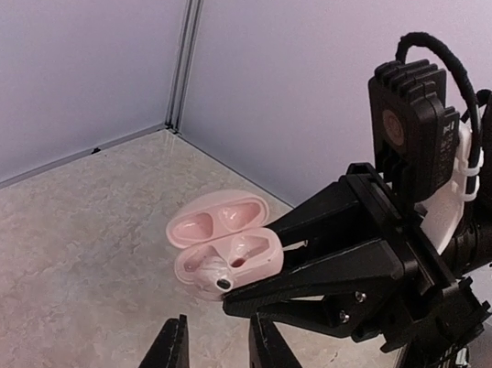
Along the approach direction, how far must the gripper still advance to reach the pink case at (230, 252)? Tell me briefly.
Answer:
Close to 4.5 centimeters.
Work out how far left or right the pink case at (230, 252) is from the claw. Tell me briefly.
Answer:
Looks like 0.6 centimeters right.
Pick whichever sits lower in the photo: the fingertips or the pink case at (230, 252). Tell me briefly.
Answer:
In the photo, the fingertips appear lower than the pink case at (230, 252).
